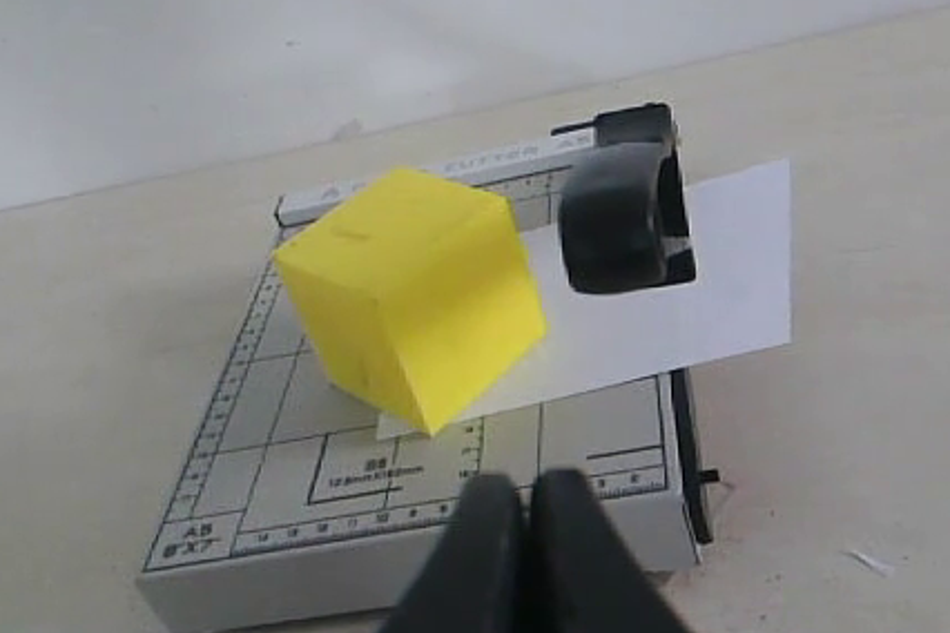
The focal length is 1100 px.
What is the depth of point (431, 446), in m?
0.371
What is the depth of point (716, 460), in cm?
38.4
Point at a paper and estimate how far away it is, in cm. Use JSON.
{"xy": [605, 342], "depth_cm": 38.8}
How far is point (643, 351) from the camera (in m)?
0.379
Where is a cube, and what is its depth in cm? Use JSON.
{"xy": [411, 286], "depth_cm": 34.9}
